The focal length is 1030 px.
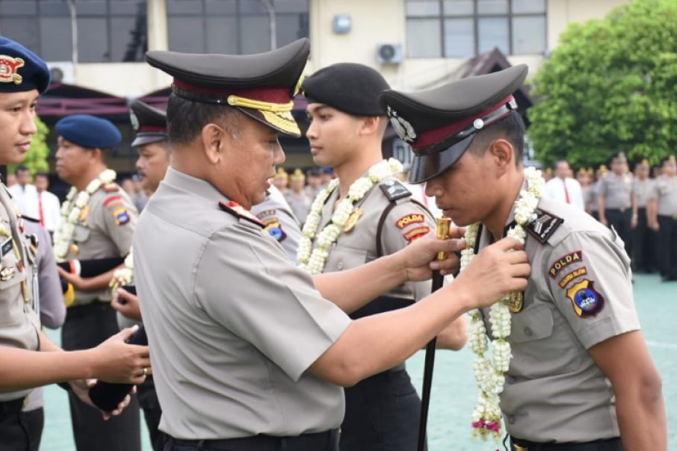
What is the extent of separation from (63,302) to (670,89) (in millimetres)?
23794

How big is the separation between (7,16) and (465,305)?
1169 inches

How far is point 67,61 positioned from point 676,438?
2613cm

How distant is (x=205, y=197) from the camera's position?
2983 mm

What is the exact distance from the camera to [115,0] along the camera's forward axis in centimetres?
3059

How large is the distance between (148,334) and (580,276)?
1275 mm

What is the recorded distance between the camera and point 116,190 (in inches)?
252

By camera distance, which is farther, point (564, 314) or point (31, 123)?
point (31, 123)

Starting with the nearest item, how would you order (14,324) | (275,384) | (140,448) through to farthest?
(275,384)
(14,324)
(140,448)

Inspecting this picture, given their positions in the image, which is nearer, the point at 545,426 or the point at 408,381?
the point at 545,426

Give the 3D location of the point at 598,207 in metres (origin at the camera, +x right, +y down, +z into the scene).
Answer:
(5.65, -0.40, 22.22)

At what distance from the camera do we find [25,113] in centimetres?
375

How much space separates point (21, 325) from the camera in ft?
11.9

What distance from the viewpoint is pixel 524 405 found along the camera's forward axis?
3149mm

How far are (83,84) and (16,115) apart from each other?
27.8 metres

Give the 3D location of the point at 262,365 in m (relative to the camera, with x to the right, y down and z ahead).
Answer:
(-0.21, 0.39, 2.86)

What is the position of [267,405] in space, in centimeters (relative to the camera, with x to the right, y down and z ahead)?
(-20, 50, 288)

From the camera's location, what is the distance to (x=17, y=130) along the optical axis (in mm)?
3699

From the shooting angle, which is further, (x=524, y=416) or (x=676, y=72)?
(x=676, y=72)

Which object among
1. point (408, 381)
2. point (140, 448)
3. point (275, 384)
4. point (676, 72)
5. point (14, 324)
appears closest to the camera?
point (275, 384)

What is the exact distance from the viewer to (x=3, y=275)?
11.5ft

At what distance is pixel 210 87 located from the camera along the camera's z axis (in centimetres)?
294

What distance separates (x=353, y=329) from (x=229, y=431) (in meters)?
0.46
